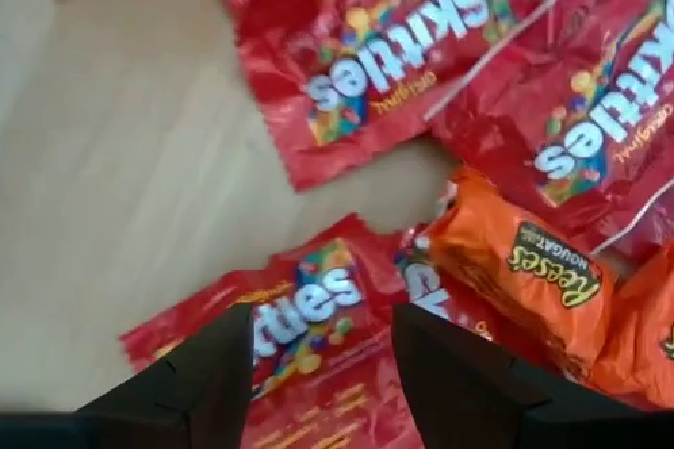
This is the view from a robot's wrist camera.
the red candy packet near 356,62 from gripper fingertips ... 8 centimetres
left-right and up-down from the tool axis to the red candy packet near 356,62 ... right: 1 centimetre, up: 6 centimetres
